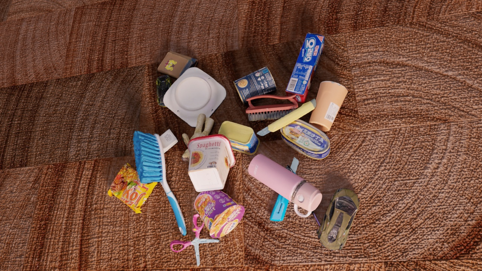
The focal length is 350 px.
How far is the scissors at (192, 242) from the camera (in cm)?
91.3
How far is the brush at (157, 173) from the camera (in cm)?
96.3
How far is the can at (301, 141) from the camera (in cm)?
94.1
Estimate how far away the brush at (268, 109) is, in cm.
98.3
